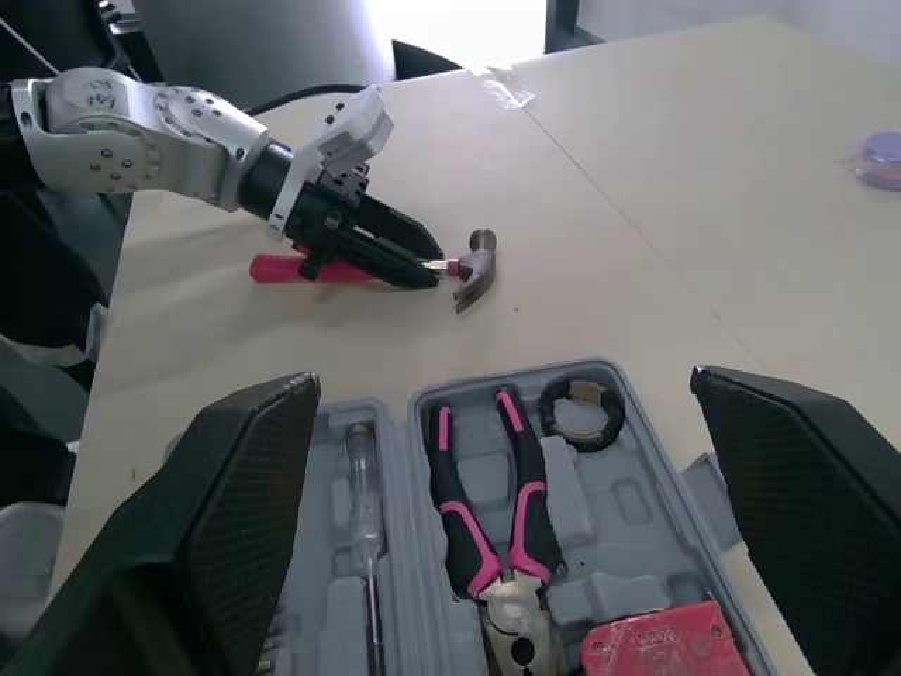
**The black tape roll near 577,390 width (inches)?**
1.7 inches

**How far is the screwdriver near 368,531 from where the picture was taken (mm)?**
256 millimetres

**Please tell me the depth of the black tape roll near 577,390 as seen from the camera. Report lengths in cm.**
30.9 centimetres

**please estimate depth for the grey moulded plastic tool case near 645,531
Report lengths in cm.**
25.2 centimetres

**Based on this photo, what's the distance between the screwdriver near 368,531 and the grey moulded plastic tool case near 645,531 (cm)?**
12.7 centimetres

